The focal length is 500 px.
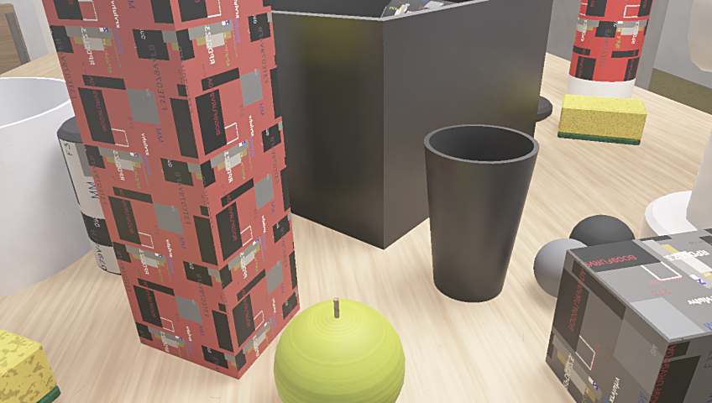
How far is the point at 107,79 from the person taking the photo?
0.716ft

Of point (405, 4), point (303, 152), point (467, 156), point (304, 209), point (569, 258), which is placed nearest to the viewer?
point (569, 258)

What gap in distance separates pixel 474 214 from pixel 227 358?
16.1cm

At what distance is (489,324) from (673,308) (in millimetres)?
120

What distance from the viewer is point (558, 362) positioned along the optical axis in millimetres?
267

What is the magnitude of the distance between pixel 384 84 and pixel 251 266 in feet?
0.495

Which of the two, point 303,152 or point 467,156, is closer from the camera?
point 467,156

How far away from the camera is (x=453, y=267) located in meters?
0.319

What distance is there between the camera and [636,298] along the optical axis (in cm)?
21.1

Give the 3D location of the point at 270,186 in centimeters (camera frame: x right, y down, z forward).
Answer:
(-4.6, -0.8, 27.1)

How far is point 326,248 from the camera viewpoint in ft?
1.296

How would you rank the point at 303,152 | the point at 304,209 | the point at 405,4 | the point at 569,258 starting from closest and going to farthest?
the point at 569,258 < the point at 303,152 < the point at 304,209 < the point at 405,4

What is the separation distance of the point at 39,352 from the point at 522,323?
10.64 inches

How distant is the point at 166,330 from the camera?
284 mm

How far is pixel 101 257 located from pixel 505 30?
387 mm

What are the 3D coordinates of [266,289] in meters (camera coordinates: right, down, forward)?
(-0.051, 0.050, 0.285)

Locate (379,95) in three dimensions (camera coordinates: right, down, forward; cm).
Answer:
(1.6, -7.2, 33.7)

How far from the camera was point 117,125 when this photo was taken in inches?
8.99

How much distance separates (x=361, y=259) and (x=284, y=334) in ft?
0.491

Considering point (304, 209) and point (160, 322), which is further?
point (304, 209)

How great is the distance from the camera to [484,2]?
0.409 m

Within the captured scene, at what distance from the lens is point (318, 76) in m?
0.366

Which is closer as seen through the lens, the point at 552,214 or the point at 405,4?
the point at 552,214
